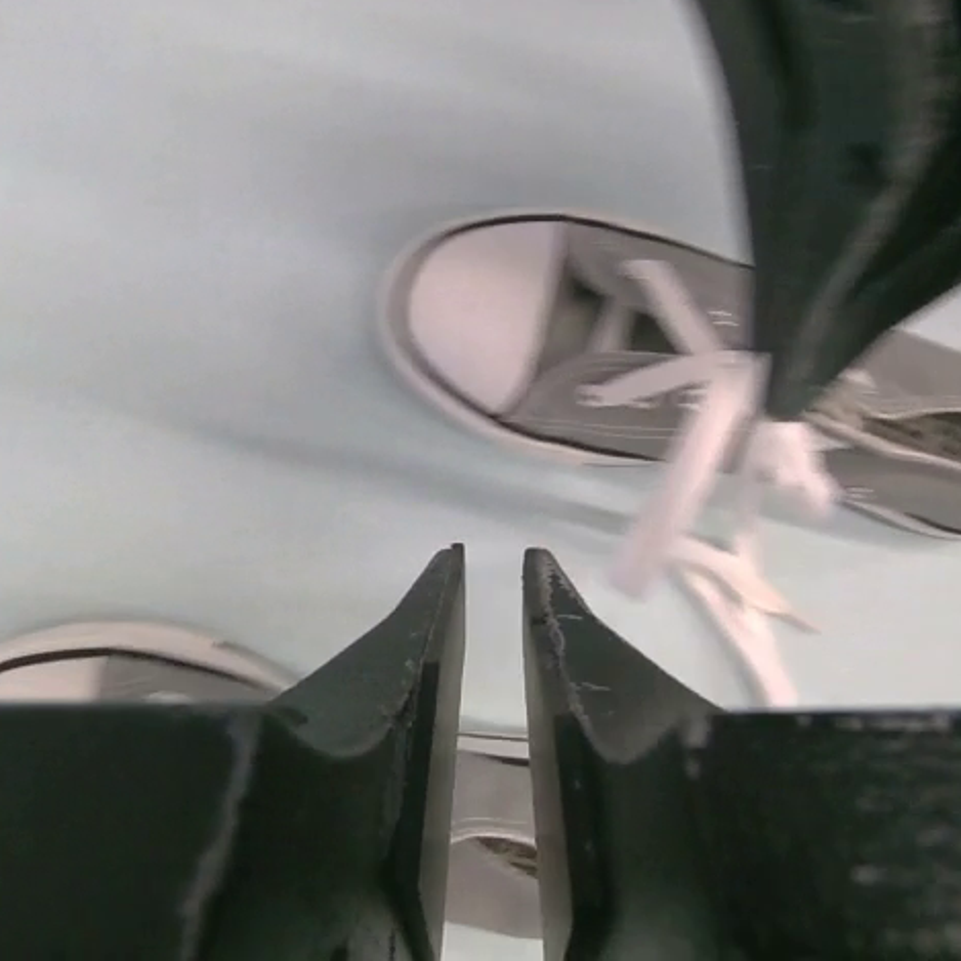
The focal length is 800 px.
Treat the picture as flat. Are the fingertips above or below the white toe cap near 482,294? below
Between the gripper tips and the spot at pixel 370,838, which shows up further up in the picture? the gripper tips
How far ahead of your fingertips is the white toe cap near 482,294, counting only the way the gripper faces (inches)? about 5.4 in
